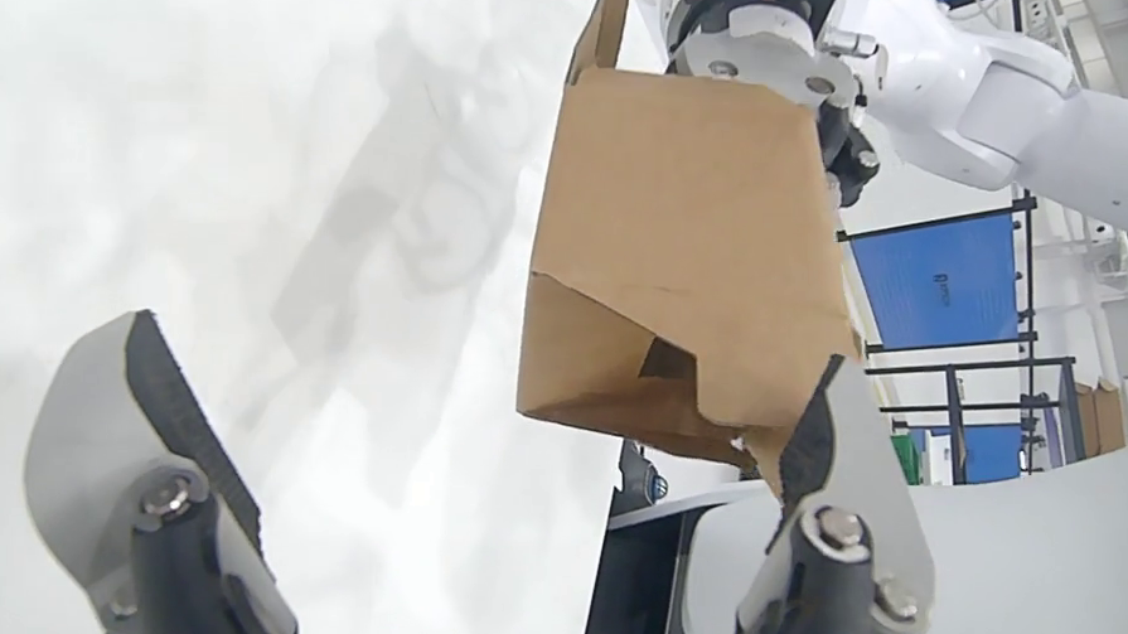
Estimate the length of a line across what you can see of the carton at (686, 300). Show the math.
Actual span: about 12.2 cm
Edges: (644, 445), (750, 86)
Span in the image = sqrt((750 - 644)^2 + (445 - 86)^2) = 374 px
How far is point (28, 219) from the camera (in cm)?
18.2
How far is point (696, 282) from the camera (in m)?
0.148
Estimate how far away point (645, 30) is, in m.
0.625
